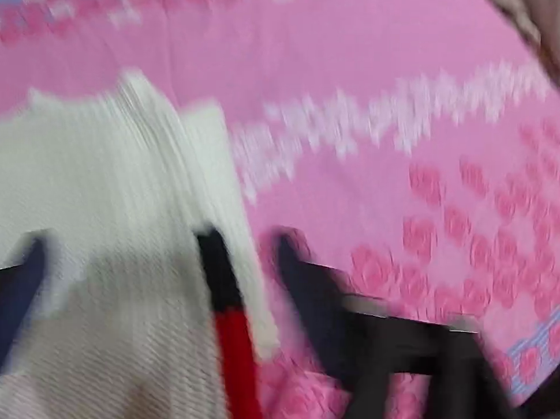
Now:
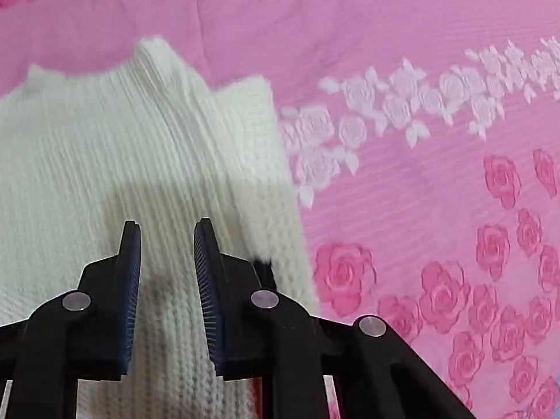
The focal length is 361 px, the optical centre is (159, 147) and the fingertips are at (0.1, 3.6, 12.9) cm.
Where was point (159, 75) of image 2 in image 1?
[140, 103]
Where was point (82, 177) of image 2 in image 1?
[73, 176]
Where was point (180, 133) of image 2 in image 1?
[155, 147]
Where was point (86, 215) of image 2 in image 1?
[78, 208]
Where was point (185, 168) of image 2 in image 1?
[158, 173]
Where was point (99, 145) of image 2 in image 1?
[87, 151]
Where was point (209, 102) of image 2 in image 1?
[177, 124]
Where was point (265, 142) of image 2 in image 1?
[216, 151]
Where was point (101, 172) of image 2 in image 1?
[88, 171]
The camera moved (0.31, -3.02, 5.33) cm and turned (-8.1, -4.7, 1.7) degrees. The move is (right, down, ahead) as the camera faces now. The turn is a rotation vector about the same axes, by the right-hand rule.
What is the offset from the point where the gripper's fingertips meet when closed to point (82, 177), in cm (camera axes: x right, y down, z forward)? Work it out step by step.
In image 1: (73, 176)
Lens distortion: small
With the camera's turn undone = (73, 176) rotated by (8.1, 4.7, -1.7) degrees = (104, 127)
Shift in y = 127 − 177 = -50 px
Pixels from centre = 127 − 147 = -20 px
Depth = (focal length × move down − pixels from centre × move ahead) / shift = (361 × (-3.02) − (-20) × 5.33) / (-50) = (-1090.22 − (-106.6)) / (-50) = -983.62 / (-50) = 19.7 cm
Right of the camera = (x − centre x) × depth / focal length = (82 − 159) × 19.7 / 361 = -4.2 cm
Down from the camera = (y − centre y) × depth / focal length = (177 − 147) × 19.7 / 361 = 1.6 cm
From the fingertips = (right, down, depth) − fingertips = (-4.2, 1.6, 19.7) − (0.1, 3.6, 12.9) = (-4.3, -2.0, 6.8) cm
Would the fingertips close on that exact spot? no
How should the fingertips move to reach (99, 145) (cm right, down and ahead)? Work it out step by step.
In image 1: (87, 151)
Lens distortion: small
With the camera's turn undone = (87, 151) rotated by (8.1, 4.7, -1.7) degrees = (116, 102)
Shift in y = 102 − 145 = -43 px
Pixels from centre = 102 − 147 = -45 px
Depth = (focal length × move down − pixels from centre × move ahead) / shift = (361 × (-3.02) − (-45) × 5.33) / (-43) = (-1090.22 − (-239.85)) / (-43) = -850.37 / (-43) = 19.8 cm
Right of the camera = (x − centre x) × depth / focal length = (99 − 159) × 19.8 / 361 = -3.3 cm
Down from the camera = (y − centre y) × depth / focal length = (145 − 147) × 19.8 / 361 = -0.1 cm
From the fingertips = (right, down, depth) − fingertips = (-3.3, -0.1, 19.8) − (0.1, 3.6, 12.9) = (-3.4, -3.7, 6.9) cm
Would the fingertips close on that exact spot? no
